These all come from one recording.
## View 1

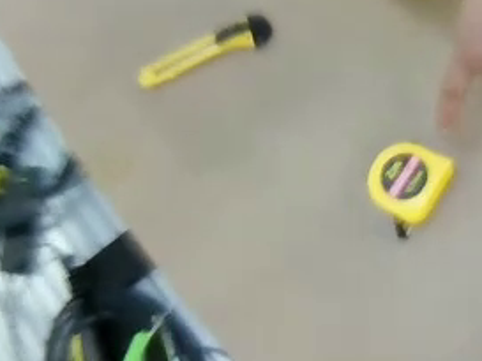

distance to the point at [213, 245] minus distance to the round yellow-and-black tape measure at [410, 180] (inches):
3.3
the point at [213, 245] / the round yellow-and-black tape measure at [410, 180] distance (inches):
7.4
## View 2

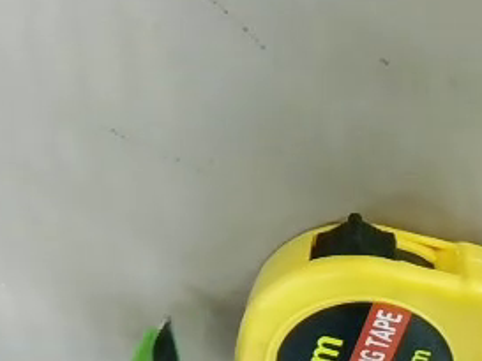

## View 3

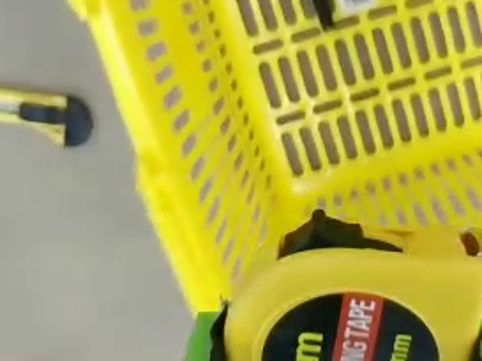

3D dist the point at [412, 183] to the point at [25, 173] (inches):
11.5
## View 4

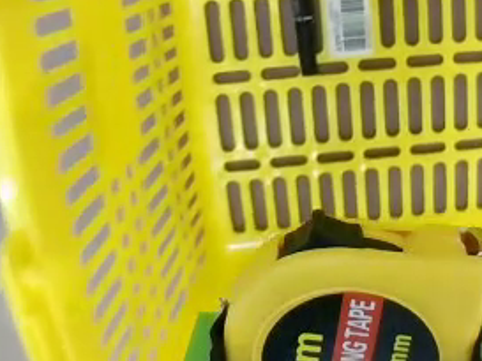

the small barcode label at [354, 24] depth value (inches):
13.4
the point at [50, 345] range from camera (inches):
8.2
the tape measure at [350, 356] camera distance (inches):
4.9
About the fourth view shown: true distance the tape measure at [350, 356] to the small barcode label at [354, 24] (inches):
9.9
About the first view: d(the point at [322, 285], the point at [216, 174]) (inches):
5.7
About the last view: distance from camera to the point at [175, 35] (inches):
13.4
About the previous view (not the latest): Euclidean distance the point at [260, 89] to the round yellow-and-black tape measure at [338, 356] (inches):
13.3
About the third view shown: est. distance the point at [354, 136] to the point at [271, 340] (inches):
13.5
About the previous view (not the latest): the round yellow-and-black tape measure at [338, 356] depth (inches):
4.9
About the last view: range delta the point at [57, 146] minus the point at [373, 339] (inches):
3.6
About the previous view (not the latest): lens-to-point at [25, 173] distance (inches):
19.1
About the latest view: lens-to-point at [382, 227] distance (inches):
15.2
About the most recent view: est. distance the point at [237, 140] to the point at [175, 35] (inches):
2.8
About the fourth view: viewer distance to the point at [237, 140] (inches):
14.6
